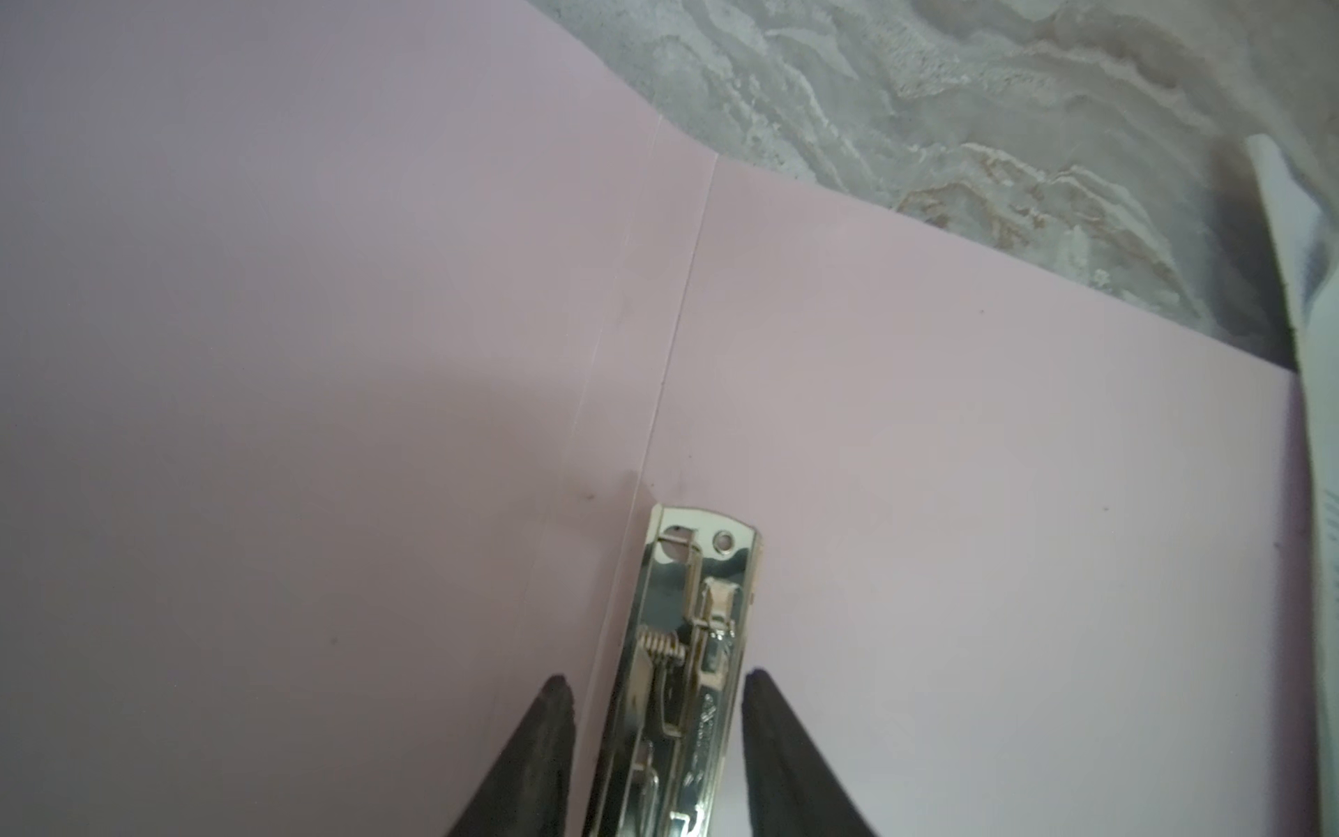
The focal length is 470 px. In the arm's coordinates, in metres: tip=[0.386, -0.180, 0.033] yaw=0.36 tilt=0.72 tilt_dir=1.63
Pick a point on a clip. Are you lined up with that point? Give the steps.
Clip: pixel (694, 579)
Going straight down, the gripper lands at: (632, 679)
Gap right in the picture ≈ 0.017 m
Gap up in the picture ≈ 0.020 m
Picture right, in the arm's axes = (cos(yaw), sin(yaw)) = (cos(0.36), sin(0.36)) = (0.936, 0.352)
Picture up, in the arm's axes = (-sin(yaw), cos(yaw)) = (-0.352, 0.936)
Move = gap right · picture right + gap up · picture up = 0.017 · (0.936, 0.352) + 0.020 · (-0.352, 0.936) = (0.009, 0.025) m
Target = tip + move = (0.386, -0.180) + (0.009, 0.025) = (0.395, -0.155) m
Length of the move = √(0.009² + 0.025²) = 0.027 m
Lined up (within 0.02 m)? 0.027 ≥ 0.02, so no
